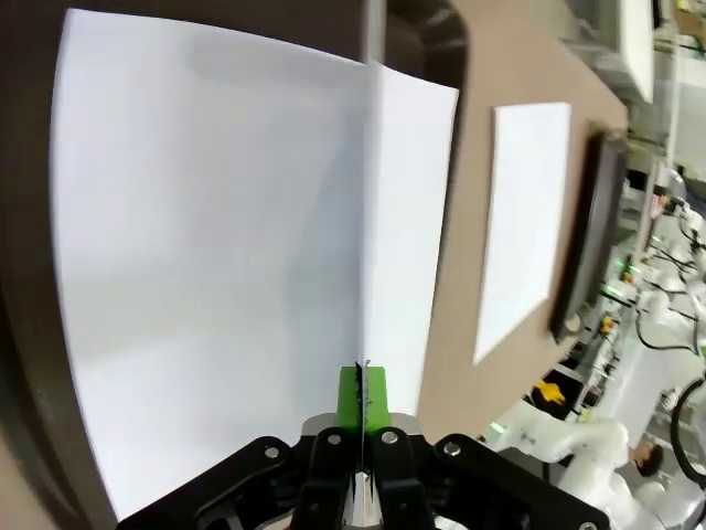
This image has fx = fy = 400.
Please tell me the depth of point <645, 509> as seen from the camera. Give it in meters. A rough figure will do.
0.81 meters or so.
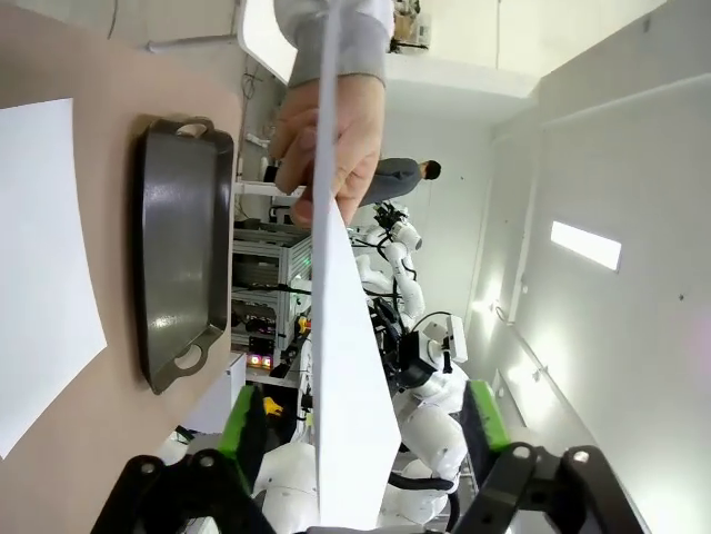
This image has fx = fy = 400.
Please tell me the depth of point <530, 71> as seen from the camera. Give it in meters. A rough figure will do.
4.20 meters or so.
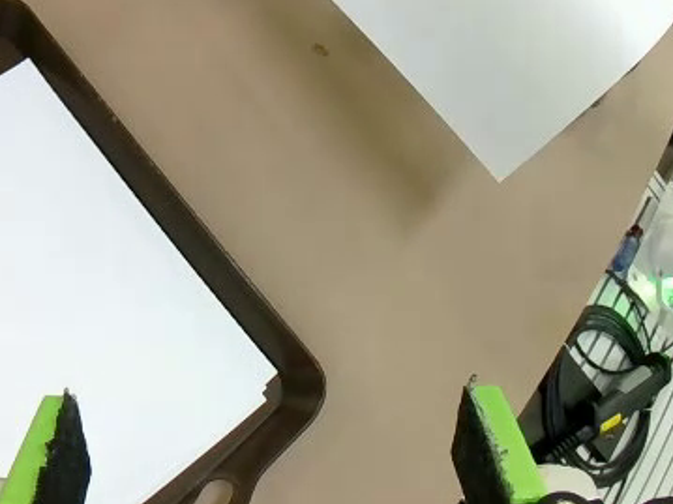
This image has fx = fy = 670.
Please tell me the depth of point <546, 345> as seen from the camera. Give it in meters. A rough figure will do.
0.63 meters or so.
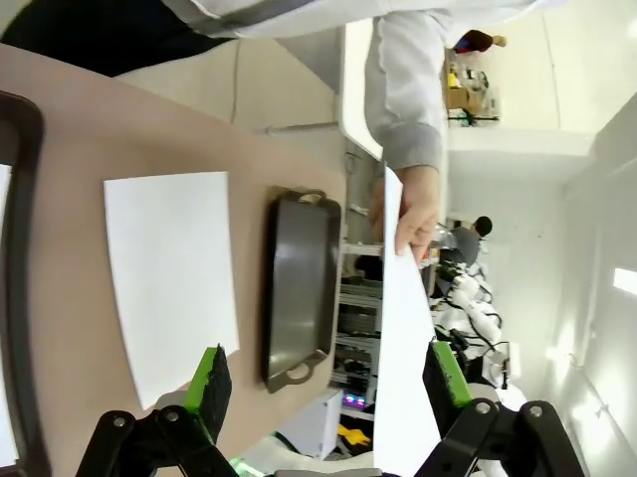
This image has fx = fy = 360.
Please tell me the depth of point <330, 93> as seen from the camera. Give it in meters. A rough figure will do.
2.95 meters or so.
